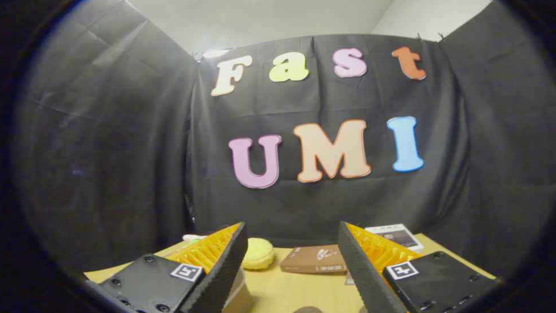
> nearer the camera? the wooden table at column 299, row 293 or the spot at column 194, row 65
the wooden table at column 299, row 293
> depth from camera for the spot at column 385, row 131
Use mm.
808 mm
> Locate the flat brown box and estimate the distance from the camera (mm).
column 312, row 259, 523 mm
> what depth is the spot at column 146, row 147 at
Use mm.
789 mm
